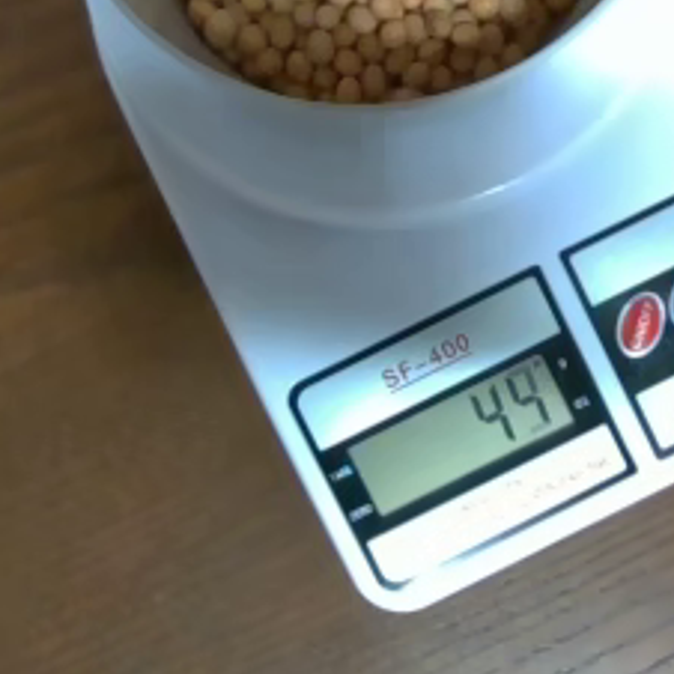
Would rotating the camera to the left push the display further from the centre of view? Yes.
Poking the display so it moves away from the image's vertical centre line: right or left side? Left.
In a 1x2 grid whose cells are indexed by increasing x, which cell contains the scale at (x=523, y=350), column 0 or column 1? Column 1.
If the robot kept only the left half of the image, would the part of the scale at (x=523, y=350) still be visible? No.
